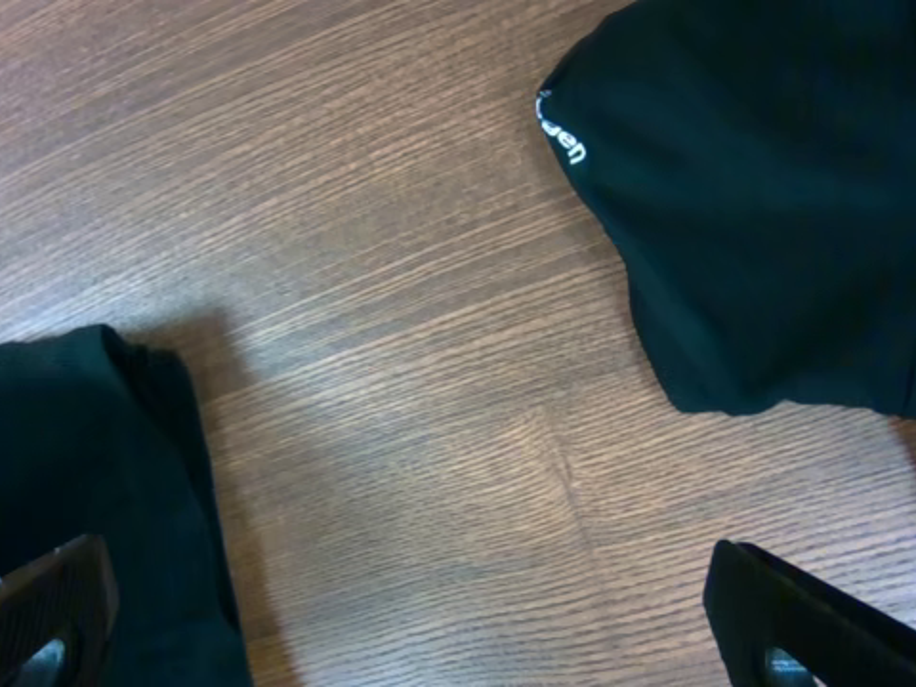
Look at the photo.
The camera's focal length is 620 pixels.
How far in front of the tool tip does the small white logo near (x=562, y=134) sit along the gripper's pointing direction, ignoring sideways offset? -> 14.9 cm
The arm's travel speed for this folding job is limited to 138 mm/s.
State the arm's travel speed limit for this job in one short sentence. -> The arm's travel speed limit is 138 mm/s.
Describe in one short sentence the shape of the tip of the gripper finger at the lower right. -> The tip of the gripper finger is rounded.
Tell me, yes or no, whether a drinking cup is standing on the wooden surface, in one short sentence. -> No, there is no drinking cup on the wooden surface.
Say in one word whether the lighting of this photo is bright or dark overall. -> Bright
